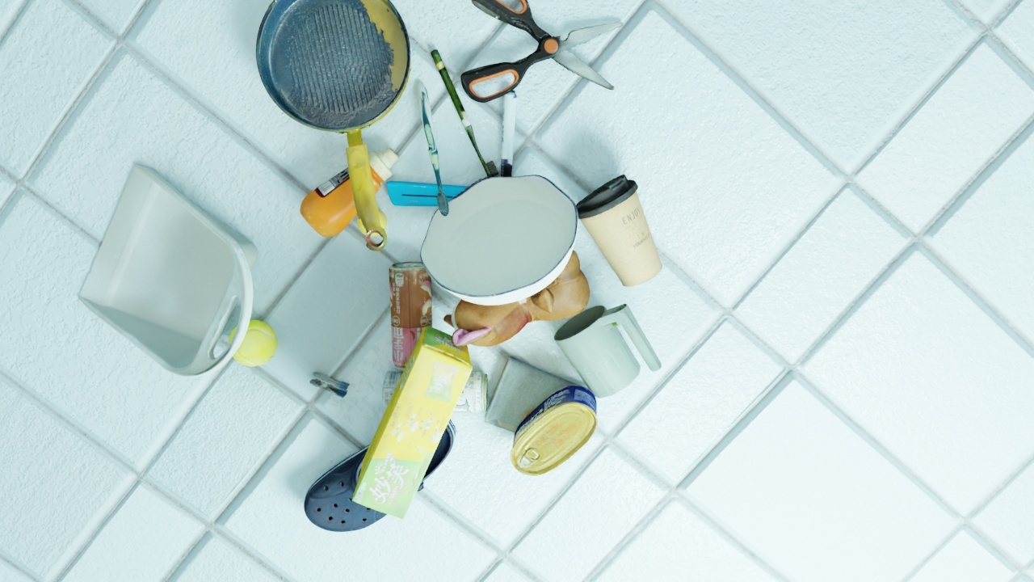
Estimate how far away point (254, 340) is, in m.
1.006
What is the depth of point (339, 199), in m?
0.967
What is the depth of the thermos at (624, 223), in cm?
99.7
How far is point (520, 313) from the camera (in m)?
0.919
